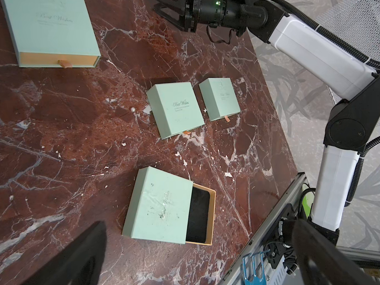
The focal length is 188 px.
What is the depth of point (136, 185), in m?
0.289
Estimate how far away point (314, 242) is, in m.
0.077
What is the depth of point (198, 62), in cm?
49.3
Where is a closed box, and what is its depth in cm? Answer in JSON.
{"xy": [175, 110], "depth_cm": 35.1}
